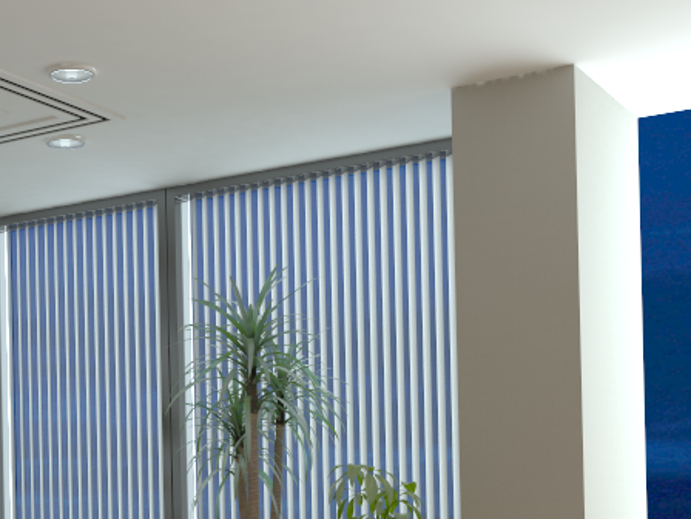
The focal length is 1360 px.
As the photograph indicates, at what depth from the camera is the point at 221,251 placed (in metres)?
8.60

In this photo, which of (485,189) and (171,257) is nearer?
(485,189)

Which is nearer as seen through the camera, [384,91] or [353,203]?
[384,91]

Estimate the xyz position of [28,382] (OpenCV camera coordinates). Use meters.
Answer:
(-2.16, 0.81, 9.16)

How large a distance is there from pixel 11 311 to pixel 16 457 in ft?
3.30

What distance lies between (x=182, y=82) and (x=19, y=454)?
141 inches

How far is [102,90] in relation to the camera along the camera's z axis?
666 cm

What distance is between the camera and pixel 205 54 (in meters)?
6.25

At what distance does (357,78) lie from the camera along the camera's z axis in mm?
6706

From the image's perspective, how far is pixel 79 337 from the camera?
29.6ft

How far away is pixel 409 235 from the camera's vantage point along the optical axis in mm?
7999

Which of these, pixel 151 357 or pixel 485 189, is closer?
pixel 485 189

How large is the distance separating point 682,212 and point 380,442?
26218mm

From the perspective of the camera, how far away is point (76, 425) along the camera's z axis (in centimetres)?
892

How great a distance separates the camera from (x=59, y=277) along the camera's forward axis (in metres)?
9.15

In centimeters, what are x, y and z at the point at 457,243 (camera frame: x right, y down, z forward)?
(53, -7, 681)

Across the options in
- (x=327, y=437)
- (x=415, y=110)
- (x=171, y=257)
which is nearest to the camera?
(x=415, y=110)

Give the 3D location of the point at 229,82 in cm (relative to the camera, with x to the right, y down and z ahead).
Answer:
(-56, -82, 666)

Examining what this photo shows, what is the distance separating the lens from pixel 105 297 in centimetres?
890

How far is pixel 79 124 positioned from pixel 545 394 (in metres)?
2.74

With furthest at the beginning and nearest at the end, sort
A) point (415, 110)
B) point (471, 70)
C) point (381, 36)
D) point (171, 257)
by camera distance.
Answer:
point (171, 257) → point (415, 110) → point (471, 70) → point (381, 36)

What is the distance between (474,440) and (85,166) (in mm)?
2937

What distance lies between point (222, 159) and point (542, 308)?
92.6 inches
